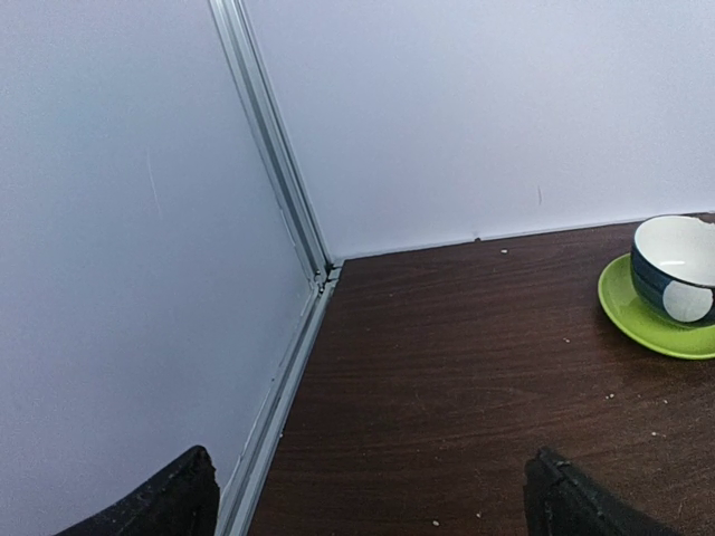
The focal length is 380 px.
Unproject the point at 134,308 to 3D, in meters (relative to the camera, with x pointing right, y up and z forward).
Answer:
(-0.157, -0.020, 0.221)

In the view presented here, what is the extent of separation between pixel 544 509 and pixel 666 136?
502 millimetres

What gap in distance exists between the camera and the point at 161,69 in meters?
0.258

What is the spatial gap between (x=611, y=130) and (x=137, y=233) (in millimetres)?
510

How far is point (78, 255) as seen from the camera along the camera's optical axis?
0.181 metres

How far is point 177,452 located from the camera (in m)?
0.227

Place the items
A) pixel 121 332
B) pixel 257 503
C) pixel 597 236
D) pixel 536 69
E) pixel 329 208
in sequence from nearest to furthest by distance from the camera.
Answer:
pixel 121 332 < pixel 257 503 < pixel 536 69 < pixel 597 236 < pixel 329 208

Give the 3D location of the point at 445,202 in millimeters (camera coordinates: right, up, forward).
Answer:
(100, 98, 466)

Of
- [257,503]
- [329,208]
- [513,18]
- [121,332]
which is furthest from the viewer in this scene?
[329,208]

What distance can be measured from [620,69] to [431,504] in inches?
19.25

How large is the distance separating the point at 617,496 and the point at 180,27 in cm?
51.5

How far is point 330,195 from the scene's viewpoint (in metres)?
0.485

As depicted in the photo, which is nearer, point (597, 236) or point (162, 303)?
point (162, 303)

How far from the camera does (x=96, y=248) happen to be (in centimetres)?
19.5

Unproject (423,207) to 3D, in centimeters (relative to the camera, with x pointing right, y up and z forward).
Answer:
(7.4, 9.3, 47.4)

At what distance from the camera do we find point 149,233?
9.57 inches

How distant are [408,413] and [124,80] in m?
0.337

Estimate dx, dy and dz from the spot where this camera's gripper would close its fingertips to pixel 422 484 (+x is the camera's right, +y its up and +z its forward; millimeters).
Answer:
(35, -80, 124)

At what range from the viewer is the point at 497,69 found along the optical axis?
1.207ft

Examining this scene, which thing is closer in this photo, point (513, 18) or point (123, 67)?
point (123, 67)

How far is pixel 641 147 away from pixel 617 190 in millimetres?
67

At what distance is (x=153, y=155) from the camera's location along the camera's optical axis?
25.2cm

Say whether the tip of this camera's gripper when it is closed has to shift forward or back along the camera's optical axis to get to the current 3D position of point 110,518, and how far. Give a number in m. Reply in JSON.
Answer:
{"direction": "back", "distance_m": 0.041}

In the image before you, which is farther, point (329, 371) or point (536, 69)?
point (536, 69)

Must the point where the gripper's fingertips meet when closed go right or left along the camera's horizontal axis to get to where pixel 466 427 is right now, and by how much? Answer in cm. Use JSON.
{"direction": "right", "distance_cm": 7.0}

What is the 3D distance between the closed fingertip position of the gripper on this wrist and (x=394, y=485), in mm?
154

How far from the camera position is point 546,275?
14.28 inches
